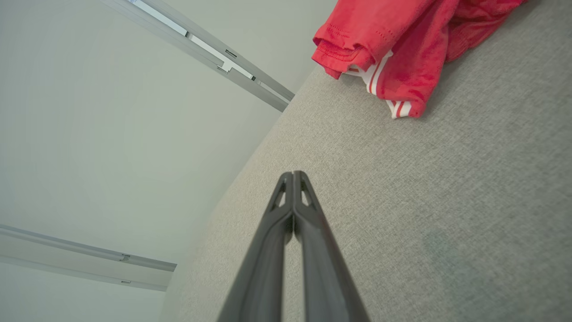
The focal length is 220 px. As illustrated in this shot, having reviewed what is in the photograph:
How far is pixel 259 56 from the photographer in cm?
67.9

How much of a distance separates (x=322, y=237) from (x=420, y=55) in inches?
6.36

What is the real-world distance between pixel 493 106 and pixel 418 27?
74 mm

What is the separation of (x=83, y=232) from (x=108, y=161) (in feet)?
1.328

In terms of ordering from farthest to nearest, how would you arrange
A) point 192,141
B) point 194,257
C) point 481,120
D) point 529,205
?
point 192,141 > point 194,257 > point 481,120 > point 529,205

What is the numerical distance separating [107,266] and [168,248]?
0.260 m

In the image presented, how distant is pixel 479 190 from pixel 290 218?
12.2 centimetres

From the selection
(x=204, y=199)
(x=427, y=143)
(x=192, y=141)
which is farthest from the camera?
(x=204, y=199)

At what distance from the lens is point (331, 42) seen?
0.248 m

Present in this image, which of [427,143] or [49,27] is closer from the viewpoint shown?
[427,143]

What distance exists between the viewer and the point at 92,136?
0.706 metres

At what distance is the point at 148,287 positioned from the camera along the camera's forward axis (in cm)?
97.6

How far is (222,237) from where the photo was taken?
39.7 centimetres

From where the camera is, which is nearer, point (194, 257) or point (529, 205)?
point (529, 205)

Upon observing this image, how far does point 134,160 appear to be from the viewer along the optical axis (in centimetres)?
78.2

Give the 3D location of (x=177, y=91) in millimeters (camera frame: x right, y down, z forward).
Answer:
(-337, -215, 687)

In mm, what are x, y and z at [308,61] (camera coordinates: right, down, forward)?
(76, -316, 711)

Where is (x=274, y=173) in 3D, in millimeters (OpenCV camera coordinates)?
(-15, 22, 329)

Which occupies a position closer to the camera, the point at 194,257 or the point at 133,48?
the point at 194,257

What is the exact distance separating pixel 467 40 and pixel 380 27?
67 millimetres

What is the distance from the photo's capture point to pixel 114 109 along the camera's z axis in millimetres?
678

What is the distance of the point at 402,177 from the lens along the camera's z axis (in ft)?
0.547

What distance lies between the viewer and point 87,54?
0.583 meters
